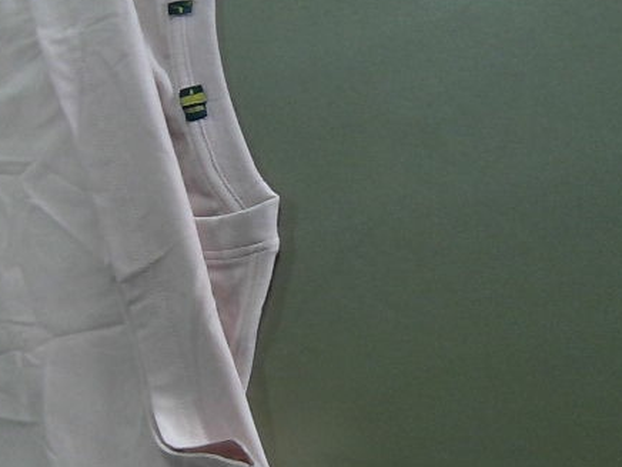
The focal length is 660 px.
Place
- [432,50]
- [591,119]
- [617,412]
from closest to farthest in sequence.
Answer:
1. [617,412]
2. [591,119]
3. [432,50]

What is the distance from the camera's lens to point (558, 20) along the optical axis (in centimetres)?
29.1

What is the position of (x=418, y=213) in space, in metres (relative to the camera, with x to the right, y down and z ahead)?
(0.048, -0.009, 0.292)

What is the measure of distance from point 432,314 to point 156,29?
7.66 inches

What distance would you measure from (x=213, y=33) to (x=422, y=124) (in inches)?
4.44

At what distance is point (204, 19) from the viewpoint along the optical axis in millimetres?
329

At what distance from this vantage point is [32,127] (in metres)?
0.342

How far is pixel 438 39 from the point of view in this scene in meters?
0.302

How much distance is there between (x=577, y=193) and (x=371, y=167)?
89 millimetres

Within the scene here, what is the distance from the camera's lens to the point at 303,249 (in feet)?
0.989

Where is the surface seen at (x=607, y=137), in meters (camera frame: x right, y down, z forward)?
(0.125, -0.040, 0.279)

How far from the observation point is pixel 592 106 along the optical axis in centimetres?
28.2

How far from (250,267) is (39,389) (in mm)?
121

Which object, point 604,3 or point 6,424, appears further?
point 6,424

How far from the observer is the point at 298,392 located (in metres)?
0.292

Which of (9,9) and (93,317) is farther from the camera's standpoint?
(9,9)

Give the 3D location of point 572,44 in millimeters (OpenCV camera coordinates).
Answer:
(113, -81, 288)

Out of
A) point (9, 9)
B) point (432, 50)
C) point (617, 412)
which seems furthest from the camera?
point (9, 9)

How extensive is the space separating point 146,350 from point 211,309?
40mm

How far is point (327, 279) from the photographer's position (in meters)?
0.297

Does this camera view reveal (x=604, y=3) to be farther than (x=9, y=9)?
No

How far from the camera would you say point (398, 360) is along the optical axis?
28.4 centimetres

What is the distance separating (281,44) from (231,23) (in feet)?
0.093
